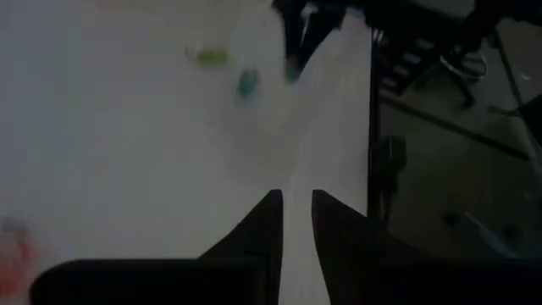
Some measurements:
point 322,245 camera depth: 8.8 centimetres
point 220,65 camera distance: 41.8 centimetres
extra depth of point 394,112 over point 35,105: 152.6 centimetres
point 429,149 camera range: 175.9 centimetres
